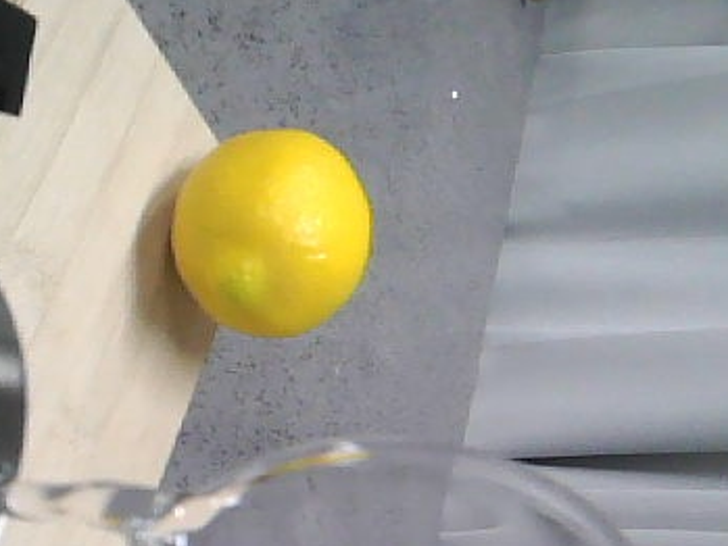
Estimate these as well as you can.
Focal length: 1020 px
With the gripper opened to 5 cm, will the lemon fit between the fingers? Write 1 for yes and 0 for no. 0
